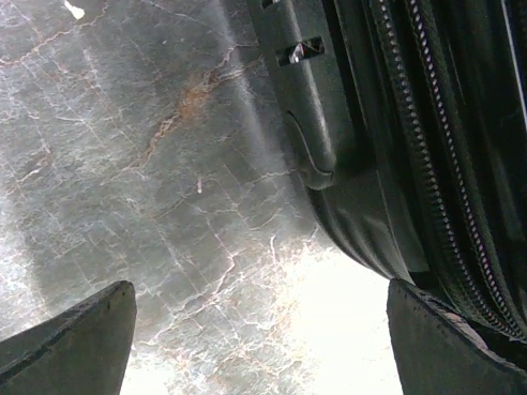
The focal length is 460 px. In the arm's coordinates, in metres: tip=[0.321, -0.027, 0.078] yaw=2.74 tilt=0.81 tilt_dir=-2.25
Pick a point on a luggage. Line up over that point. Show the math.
Luggage: at (496, 101)
Spot straight below the gripper: (218, 258)
Error right in the picture ≈ 0.048 m
Error up in the picture ≈ 0.055 m
Picture right, in the arm's axes = (cos(yaw), sin(yaw)) = (cos(2.74), sin(2.74)) = (-0.920, 0.391)
Picture up, in the arm's axes = (-sin(yaw), cos(yaw)) = (-0.391, -0.920)
Move = error right · picture right + error up · picture up = 0.048 · (-0.920, 0.391) + 0.055 · (-0.391, -0.920) = (-0.066, -0.032) m
Goal = tip + move = (0.321, -0.027) + (-0.066, -0.032) = (0.255, -0.059) m
Distance to move = √((-0.066)² + (-0.032)²) = 0.073 m
Lined up to begin with (within 0.02 m)? 0.073 ≥ 0.02, so no
